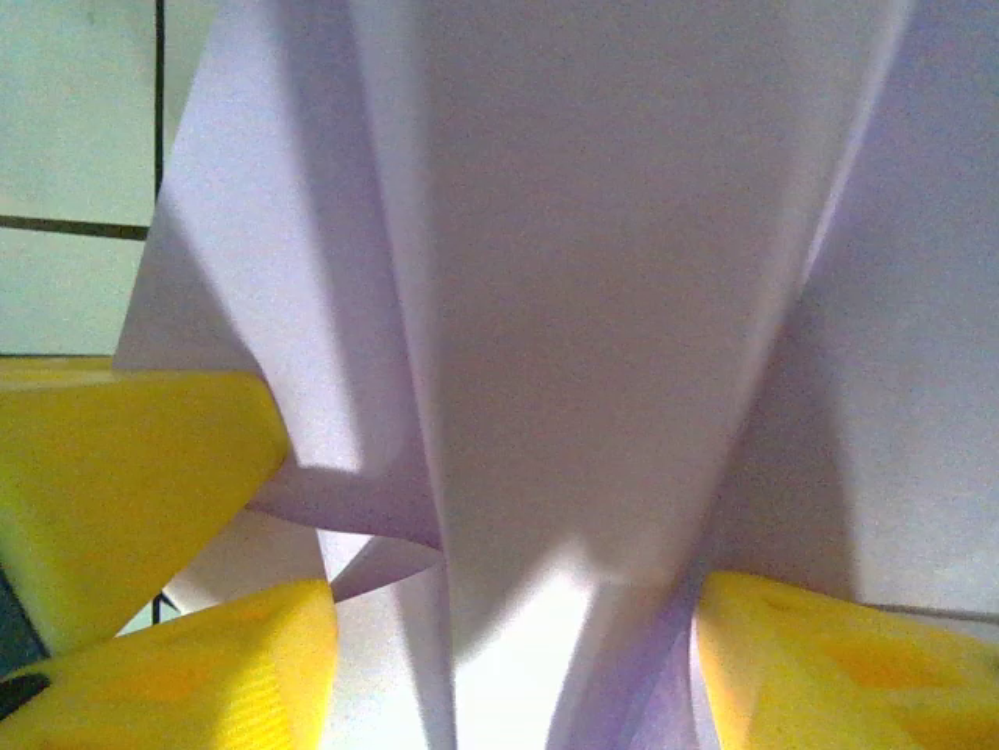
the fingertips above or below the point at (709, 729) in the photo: above
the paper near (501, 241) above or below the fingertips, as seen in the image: above
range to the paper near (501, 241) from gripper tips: 2 inches
